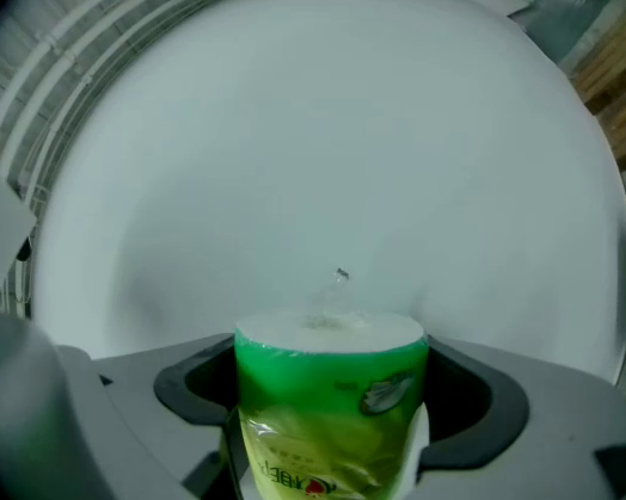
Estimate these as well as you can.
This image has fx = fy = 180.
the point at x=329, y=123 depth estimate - 17.8cm
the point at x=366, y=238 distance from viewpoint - 15.8cm
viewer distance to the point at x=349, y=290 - 15.4cm
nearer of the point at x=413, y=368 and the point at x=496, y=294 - the point at x=413, y=368
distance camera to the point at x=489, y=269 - 13.6cm
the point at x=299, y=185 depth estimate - 17.2cm
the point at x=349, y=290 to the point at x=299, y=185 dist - 11.1cm
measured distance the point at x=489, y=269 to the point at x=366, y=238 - 13.8cm
